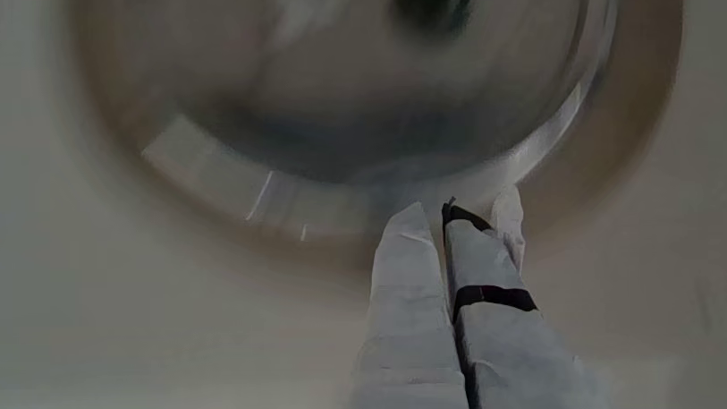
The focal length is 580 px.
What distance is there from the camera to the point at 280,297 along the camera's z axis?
0.26 metres

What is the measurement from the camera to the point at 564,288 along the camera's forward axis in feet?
0.81

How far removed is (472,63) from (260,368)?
0.17 meters

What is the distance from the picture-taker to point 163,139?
27.4 cm

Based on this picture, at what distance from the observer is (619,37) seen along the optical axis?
27.4 cm

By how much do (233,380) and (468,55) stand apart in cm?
18.1

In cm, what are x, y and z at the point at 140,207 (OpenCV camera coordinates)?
(-10.1, 0.2, 26.8)

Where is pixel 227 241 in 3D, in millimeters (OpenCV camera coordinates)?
(-60, 17, 261)

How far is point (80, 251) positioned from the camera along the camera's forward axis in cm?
26.3

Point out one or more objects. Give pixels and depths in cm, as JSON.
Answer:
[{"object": "lid", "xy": [358, 87], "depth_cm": 27.6}]

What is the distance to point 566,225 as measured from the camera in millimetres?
255

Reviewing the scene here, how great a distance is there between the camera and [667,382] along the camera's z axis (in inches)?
9.19

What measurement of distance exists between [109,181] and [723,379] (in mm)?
287

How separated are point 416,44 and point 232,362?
0.546 ft

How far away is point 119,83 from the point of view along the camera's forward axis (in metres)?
0.28
